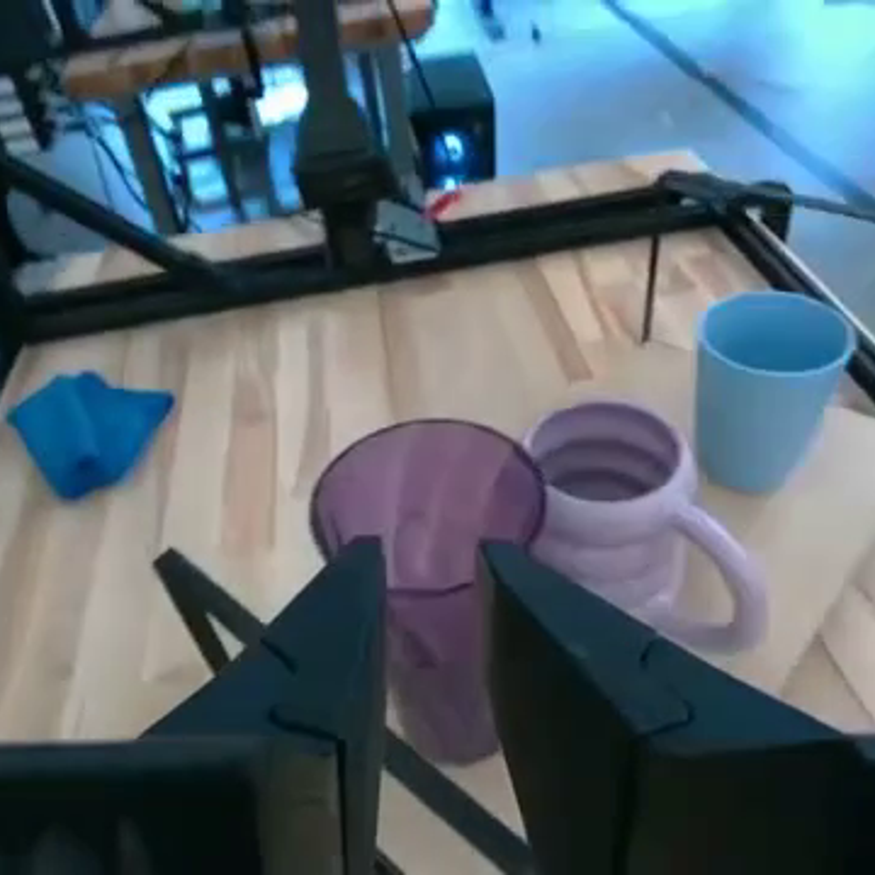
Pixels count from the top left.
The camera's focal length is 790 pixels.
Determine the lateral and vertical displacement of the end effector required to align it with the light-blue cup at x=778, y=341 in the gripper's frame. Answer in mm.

right: 227 mm, down: 55 mm

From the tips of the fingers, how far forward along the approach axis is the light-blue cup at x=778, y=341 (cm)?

35.8 cm

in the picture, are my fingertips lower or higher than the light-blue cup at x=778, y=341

lower

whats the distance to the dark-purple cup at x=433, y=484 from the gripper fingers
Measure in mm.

217 mm

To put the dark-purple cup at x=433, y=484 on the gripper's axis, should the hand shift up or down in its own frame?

down

